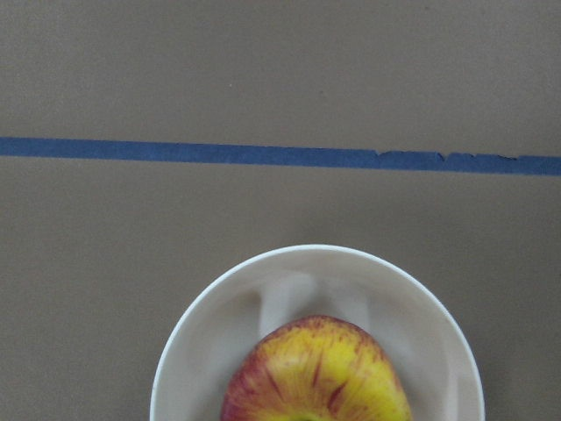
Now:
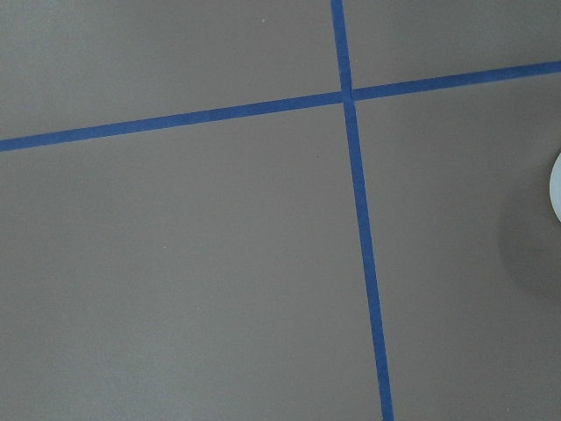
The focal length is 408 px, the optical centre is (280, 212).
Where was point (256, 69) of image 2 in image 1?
out of view
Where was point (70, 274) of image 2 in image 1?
out of view
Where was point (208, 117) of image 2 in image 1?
out of view
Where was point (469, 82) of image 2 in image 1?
[118, 152]
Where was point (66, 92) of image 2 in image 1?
out of view
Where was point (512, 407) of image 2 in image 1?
out of view
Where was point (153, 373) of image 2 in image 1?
out of view
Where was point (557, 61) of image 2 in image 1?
[268, 144]
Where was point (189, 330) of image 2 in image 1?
out of view
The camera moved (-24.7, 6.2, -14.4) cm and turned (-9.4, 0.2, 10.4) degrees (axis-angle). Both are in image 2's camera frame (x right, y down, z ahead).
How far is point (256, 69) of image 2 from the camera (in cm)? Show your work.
Match in image 1: out of view, so can't triangulate
Depth by eye ≈ 34.9 cm
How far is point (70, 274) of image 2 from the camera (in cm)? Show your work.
Match in image 1: out of view, so can't triangulate
Depth by eye ≈ 36.5 cm
